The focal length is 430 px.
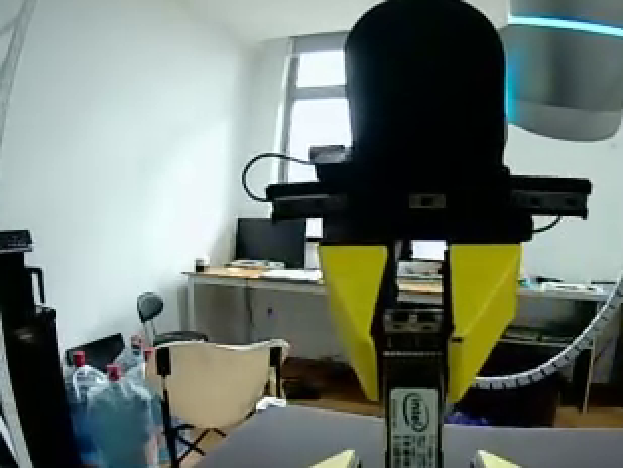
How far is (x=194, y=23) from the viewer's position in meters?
2.68

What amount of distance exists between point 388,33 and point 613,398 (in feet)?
9.80

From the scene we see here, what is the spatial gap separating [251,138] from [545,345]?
8.929 feet

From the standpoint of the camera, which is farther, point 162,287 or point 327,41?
point 327,41

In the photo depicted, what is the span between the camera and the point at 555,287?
2126 millimetres

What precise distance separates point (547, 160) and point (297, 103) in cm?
199.8

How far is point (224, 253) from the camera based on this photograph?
3.32 metres

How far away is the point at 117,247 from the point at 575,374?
2.92 meters

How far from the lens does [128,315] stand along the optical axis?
7.801 ft

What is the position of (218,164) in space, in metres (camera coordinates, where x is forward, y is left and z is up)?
(3.199, 0.725, 0.539)

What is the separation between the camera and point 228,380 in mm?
1320

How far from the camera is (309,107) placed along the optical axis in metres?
3.37

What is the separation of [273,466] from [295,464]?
2.6cm

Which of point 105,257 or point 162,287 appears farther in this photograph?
point 162,287

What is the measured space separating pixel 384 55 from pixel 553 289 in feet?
7.70

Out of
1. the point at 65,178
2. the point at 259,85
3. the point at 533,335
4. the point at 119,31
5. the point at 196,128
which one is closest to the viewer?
the point at 65,178

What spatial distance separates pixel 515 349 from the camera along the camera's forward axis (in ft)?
7.39

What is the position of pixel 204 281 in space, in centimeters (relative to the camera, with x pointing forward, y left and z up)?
(267.3, 69.6, -28.4)

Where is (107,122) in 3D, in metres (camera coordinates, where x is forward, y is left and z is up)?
(2.168, 1.182, 0.654)

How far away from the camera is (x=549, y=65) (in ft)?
0.80

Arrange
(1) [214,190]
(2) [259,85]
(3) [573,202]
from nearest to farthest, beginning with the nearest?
(3) [573,202] < (1) [214,190] < (2) [259,85]

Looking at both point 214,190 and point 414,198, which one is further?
point 214,190

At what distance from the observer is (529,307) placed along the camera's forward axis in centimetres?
245.5
